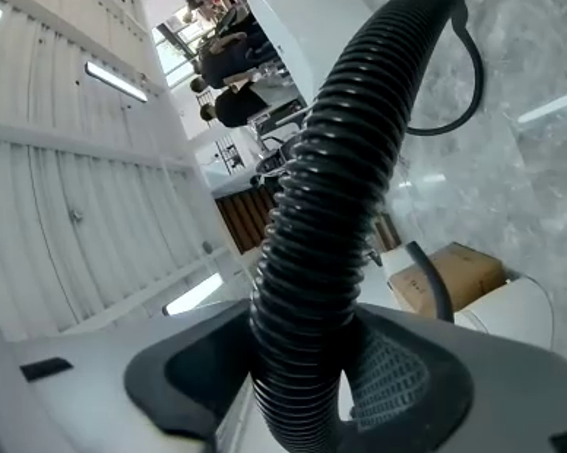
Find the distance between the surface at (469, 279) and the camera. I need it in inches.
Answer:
The camera is 43.9 inches from the surface at (469, 279).
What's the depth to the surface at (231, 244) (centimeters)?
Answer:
It's 408.4 centimeters away.
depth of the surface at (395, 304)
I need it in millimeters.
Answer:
Somewhere near 2671 millimeters.
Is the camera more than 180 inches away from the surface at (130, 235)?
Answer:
no
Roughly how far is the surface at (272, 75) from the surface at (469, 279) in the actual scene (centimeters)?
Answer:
~294.2 centimeters
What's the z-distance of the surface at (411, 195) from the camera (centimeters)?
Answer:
I'd estimate 198.5 centimeters.
